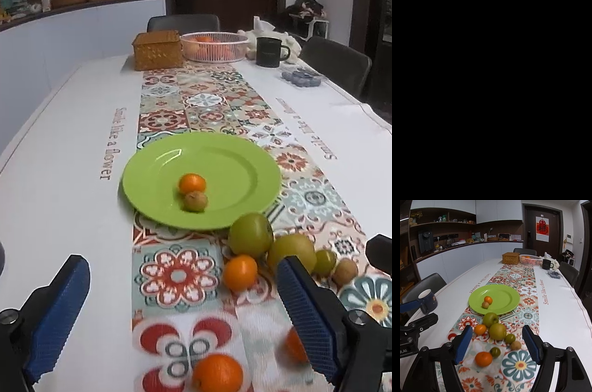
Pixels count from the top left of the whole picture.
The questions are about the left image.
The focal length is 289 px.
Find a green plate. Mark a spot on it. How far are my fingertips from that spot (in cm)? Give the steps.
Where the fingertips would meet: pixel (182, 258), depth ≈ 13.1 cm
Green plate: pixel (233, 158), depth ≈ 45.3 cm
Ahead = object depth - fingertip depth = 45.3 - 13.1 = 32.2 cm
Right of the fingertips ≈ 8.1 cm
Down from the fingertips ≈ -7.5 cm
Total distance = √(ahead² + right² + down²) = √(32.2² + 8.1² + (-7.5)²) = 34.0 cm
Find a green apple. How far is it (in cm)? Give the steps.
Pixel: (251, 234)
Edges: (229, 229), (273, 240)
Size in the image = √((273 - 229)² + (240 - 229)²) = 45 px
True size ≈ 4.8 cm
Depth = focal length × true size / size in the image = 289 × 4.8 / 45 = 30.8 cm
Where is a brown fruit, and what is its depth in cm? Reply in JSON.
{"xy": [196, 201], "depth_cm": 35.3}
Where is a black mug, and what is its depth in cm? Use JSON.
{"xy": [269, 51], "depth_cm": 87.0}
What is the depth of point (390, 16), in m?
1.839
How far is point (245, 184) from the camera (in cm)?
40.4
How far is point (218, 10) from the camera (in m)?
2.127
